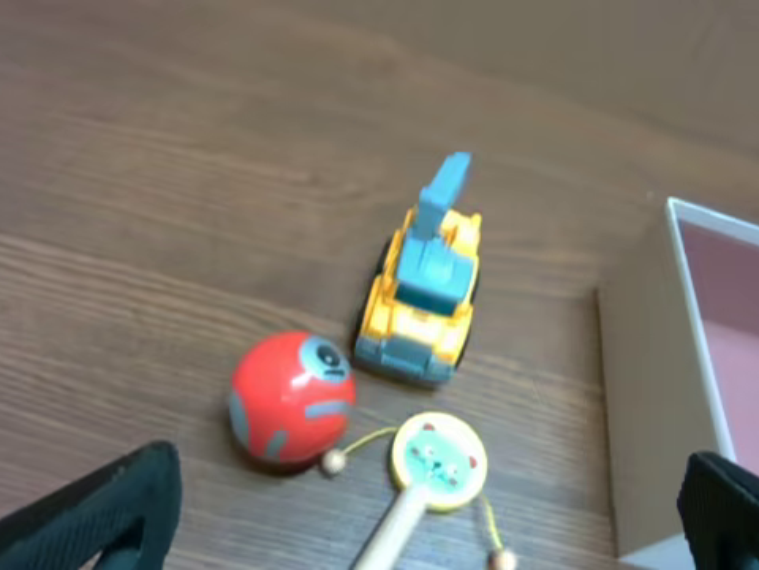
| the red ball at [293, 382] width estimate | 5.4 cm |
| camera-to-red ball at [293, 382] distance | 21.9 cm |
| depth reading for the yellow toy truck at [411, 333] | 26.8 cm |
